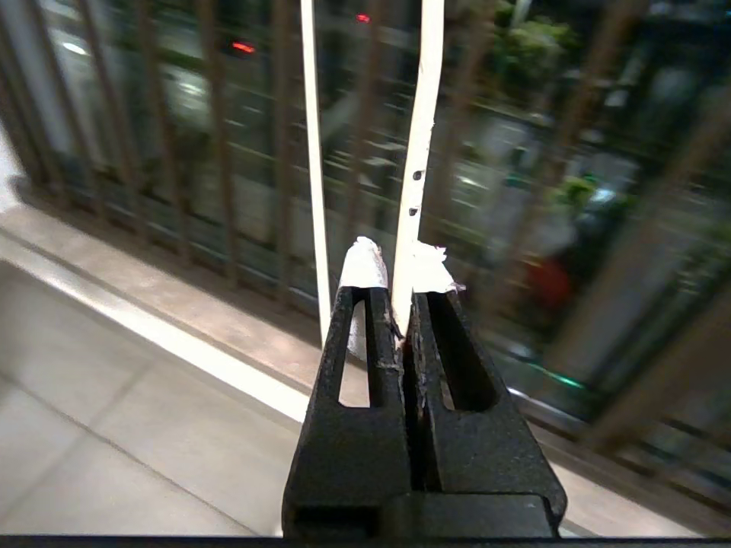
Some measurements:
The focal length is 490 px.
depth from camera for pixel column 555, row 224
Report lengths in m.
About 0.673 meters.
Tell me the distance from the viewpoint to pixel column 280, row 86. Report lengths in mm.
About 725 millimeters.
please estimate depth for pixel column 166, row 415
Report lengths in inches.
About 49.6 inches.
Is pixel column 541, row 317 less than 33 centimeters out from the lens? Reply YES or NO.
NO.
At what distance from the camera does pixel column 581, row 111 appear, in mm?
About 557 millimeters.
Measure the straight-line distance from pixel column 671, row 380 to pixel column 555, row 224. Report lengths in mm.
About 287 millimeters.
